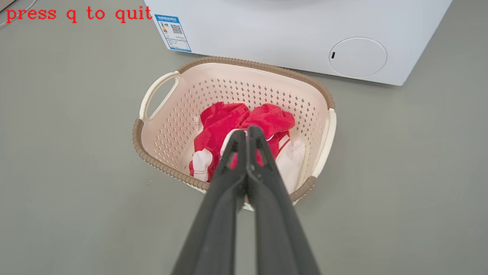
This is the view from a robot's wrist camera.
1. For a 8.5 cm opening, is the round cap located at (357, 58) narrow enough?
No
